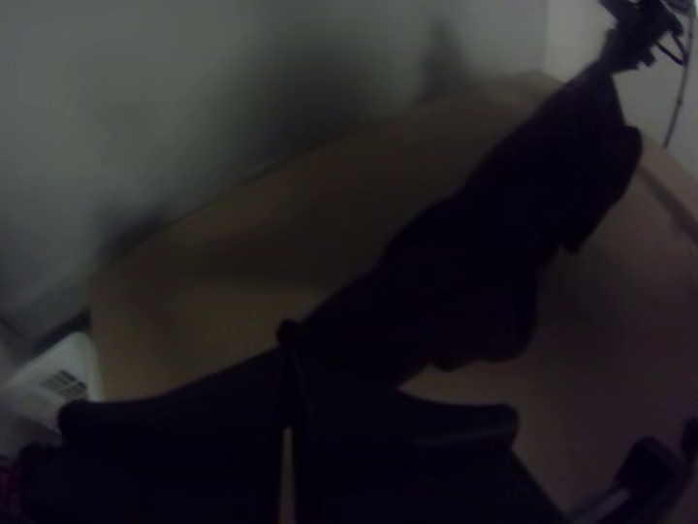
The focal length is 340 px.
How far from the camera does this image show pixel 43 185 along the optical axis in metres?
0.405

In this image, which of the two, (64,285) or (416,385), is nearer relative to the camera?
(416,385)

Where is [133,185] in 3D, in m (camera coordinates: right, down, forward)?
(-0.400, -0.149, 0.524)

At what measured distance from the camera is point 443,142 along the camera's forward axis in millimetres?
550

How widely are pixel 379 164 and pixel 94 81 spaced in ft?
1.629

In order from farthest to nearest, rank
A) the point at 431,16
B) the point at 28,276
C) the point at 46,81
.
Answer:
the point at 431,16
the point at 28,276
the point at 46,81

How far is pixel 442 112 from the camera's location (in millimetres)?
615

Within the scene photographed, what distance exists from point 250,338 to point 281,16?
1.774ft

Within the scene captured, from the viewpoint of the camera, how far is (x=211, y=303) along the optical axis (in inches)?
15.84

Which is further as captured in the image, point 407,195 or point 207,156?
point 207,156

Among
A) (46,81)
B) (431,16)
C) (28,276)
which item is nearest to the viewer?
(46,81)

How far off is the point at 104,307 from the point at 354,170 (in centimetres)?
46.0

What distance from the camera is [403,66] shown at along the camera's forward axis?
0.680m

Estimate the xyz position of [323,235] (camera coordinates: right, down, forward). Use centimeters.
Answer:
(-3.4, -3.6, 45.0)

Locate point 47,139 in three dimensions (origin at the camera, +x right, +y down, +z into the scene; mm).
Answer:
(-495, -219, 365)

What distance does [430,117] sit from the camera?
23.81 inches

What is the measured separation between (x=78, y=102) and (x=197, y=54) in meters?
0.220

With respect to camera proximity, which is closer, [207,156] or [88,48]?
[88,48]

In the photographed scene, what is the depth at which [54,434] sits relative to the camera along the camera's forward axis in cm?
43.4

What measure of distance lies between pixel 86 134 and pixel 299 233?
1.359 ft

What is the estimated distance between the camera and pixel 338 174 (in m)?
0.527

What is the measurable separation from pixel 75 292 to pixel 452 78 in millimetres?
1087

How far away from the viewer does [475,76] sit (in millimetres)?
811
